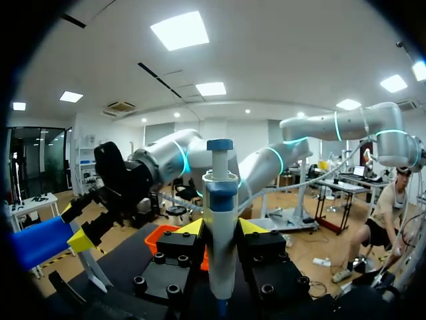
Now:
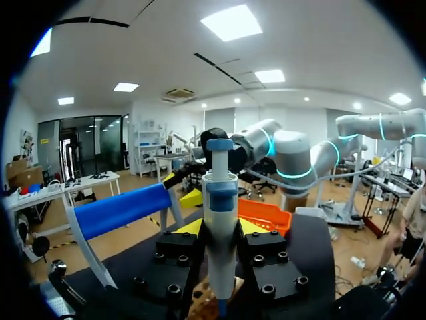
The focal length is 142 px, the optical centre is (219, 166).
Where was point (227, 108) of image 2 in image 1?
[167, 123]
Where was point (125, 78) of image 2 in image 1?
[70, 86]
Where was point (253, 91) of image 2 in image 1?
[193, 105]
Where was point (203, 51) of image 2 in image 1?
[147, 61]
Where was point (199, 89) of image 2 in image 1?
[140, 102]
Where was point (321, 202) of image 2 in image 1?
[267, 211]
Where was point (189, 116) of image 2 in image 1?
[129, 131]
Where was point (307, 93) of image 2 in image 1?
[248, 105]
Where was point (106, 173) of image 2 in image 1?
[46, 195]
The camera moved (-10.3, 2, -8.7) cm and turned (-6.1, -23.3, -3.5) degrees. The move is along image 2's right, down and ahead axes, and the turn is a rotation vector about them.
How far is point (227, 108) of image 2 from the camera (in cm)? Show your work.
In image 1: (167, 123)
Lens distortion: too large to triangulate
Estimated depth ≈ 574.8 cm
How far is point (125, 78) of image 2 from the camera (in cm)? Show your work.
In image 1: (70, 86)
Lens distortion: too large to triangulate
Estimated depth ≈ 214.7 cm
